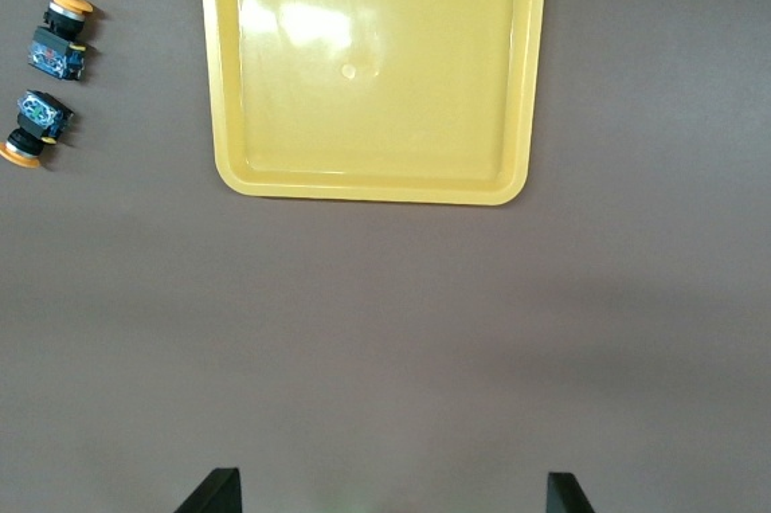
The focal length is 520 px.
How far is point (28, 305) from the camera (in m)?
0.626
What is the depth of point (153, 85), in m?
0.558
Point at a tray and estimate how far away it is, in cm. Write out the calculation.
Position in the image: (366, 82)
Endpoints: (210, 85), (533, 85)
Size in the image = 533 - 210 = 323 px
Physical size ~ 33.4 cm
Distance from the camera = focal length * physical size / size in the image = 520 * 33.4 / 323 = 53.8 cm
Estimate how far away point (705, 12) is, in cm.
53.5
